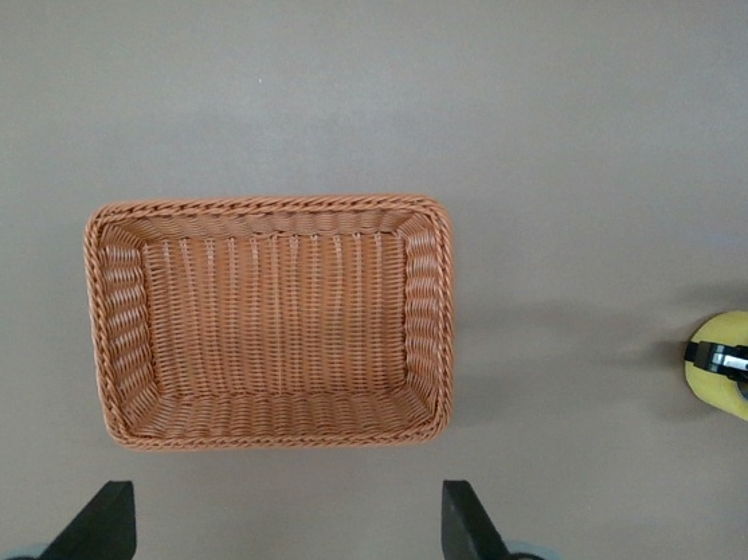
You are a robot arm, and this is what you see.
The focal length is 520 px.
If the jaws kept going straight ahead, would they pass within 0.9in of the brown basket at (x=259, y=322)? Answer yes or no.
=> No.
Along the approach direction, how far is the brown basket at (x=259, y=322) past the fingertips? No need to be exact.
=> ~0.39m.
